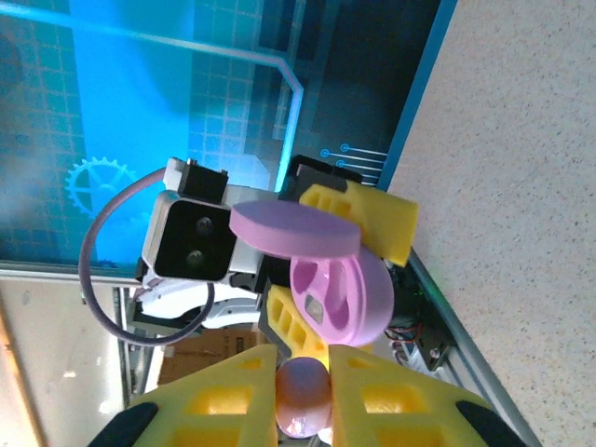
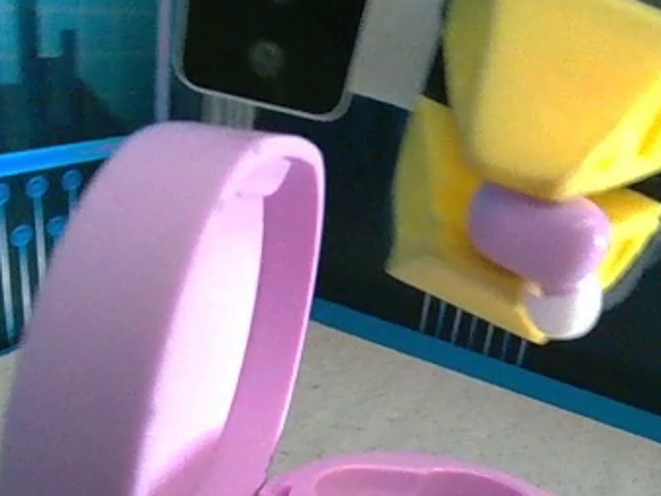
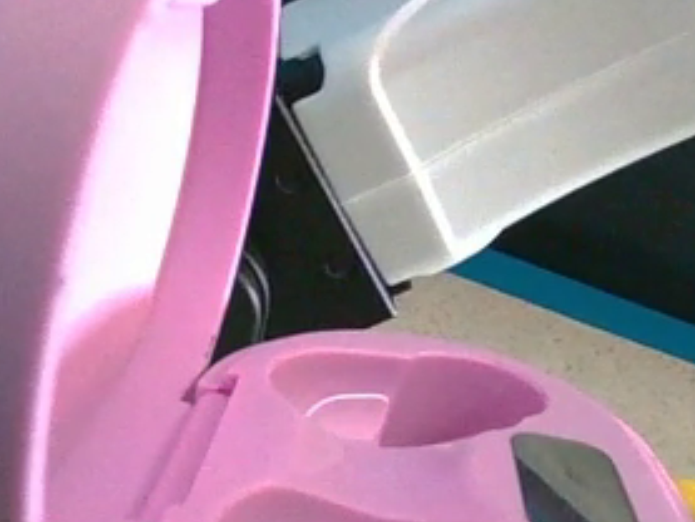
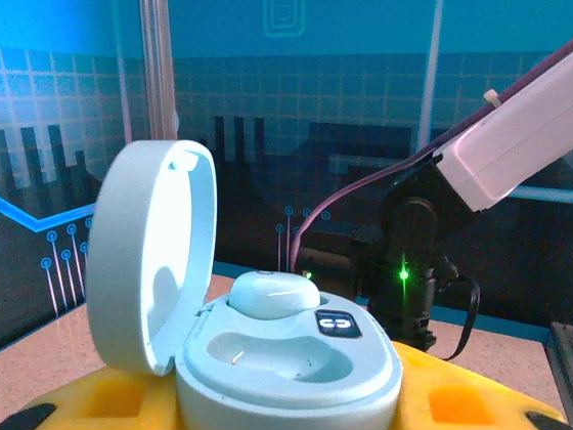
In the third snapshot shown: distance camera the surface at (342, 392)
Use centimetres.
8.9 cm

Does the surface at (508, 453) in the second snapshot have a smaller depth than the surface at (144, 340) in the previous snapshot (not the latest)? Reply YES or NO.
NO

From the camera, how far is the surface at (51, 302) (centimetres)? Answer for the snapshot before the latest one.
4.8 cm

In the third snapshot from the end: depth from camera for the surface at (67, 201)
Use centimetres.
71.6 cm

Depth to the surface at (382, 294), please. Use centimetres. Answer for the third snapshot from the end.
81.8 cm

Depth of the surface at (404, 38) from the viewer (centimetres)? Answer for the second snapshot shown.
20.2 cm

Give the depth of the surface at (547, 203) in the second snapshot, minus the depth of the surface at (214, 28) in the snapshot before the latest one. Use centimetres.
2.6 cm

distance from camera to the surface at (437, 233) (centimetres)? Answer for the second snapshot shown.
11.5 cm

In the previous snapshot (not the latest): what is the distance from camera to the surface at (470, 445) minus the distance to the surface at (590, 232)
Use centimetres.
-64.2 cm

